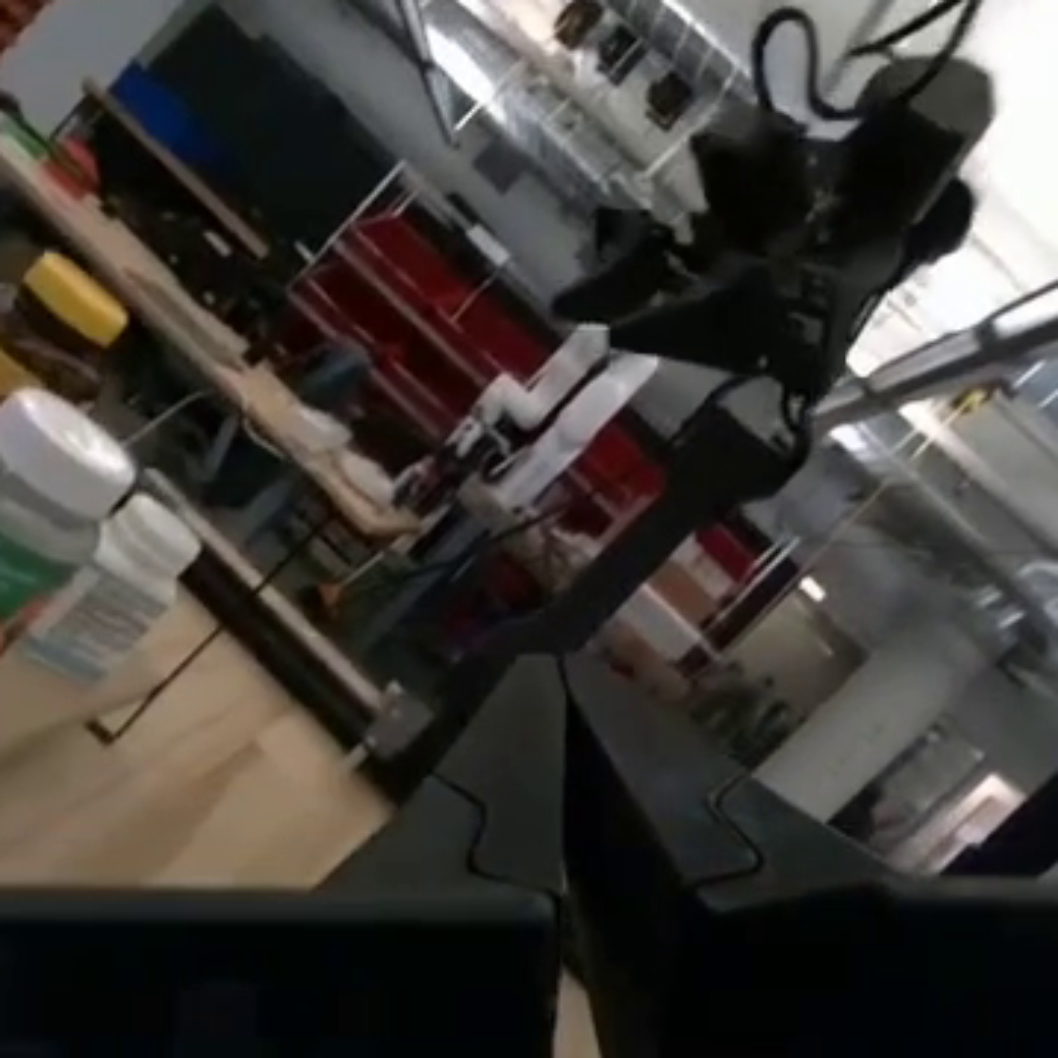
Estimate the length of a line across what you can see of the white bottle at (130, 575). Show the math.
Actual span ≈ 9.2 cm
Edge pixels: (58, 674), (173, 517)
Span in the image = √((173 − 58)² + (674 − 517)²) = 195 px
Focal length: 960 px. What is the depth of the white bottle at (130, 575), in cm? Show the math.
Distance from the camera = focal length × actual span / span in the image = 960 × 9.2 / 195 = 45.3 cm
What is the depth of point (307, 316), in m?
3.688
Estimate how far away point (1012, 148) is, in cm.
282.2
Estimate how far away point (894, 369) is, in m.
3.216
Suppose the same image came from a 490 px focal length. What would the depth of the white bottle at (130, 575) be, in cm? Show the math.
Distance from the camera = focal length × actual span / span in the image = 490 × 9.2 / 195 = 23.1 cm
